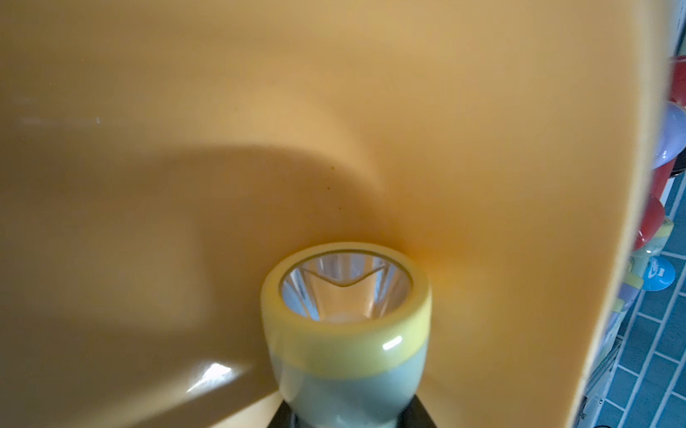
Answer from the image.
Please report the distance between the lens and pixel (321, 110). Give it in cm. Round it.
7
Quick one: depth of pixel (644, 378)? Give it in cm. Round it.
57
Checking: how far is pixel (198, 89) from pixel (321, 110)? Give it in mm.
27
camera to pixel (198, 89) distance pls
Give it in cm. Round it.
6
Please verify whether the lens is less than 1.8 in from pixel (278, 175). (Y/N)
N.
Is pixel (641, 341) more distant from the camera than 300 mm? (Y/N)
Y.
